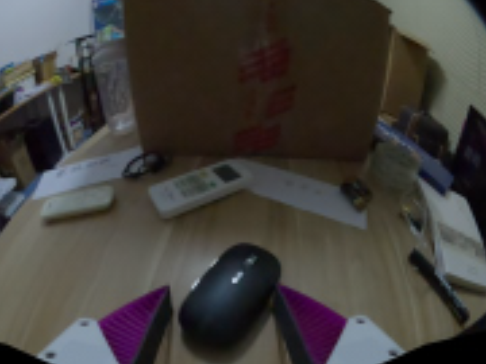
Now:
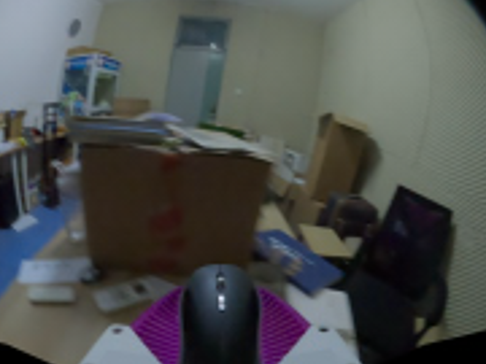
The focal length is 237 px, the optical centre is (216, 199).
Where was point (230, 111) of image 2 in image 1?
hidden
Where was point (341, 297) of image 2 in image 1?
[465, 204]
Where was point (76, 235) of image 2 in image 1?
[123, 126]
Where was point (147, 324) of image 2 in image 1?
on the gripper
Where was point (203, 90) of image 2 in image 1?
hidden
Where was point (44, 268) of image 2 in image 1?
[71, 172]
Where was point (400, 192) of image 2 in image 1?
[473, 115]
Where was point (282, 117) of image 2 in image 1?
hidden
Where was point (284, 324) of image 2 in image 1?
on the gripper
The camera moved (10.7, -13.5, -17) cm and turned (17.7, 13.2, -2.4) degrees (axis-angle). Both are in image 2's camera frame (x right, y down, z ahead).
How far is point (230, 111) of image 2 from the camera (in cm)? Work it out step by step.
Same point in image 1: hidden, so can't triangulate
Estimated depth ~ 349.7 cm
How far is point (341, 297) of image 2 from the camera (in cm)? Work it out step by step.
Same point in image 1: (465, 204)
Lens distortion: too large to triangulate
Estimated depth ~ 51.3 cm
